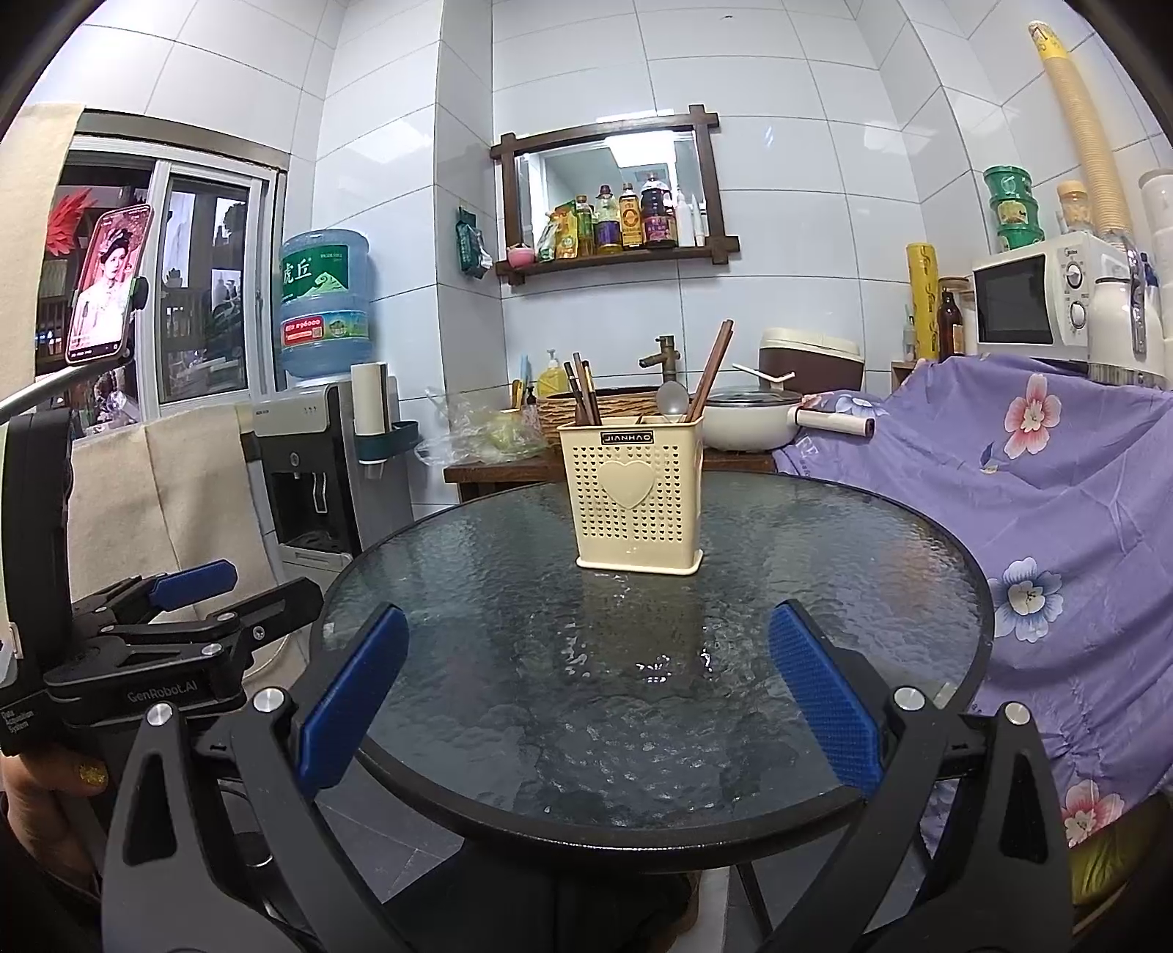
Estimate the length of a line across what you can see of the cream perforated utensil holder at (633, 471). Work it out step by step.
Physical size ≈ 13.4 cm
Edges: (570, 495), (699, 495)
Size in the image = 699 - 570 = 129 px
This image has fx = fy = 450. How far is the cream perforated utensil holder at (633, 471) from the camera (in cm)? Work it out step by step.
Distance from the camera = focal length · physical size / size in the image = 450 · 13.4 / 129 = 46.7 cm
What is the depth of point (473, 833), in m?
0.18
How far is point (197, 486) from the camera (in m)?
0.81
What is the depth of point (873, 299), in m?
1.15
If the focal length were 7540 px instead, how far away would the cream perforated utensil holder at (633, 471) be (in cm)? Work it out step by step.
Distance from the camera = focal length · physical size / size in the image = 7540 · 13.4 / 129 = 783.2 cm
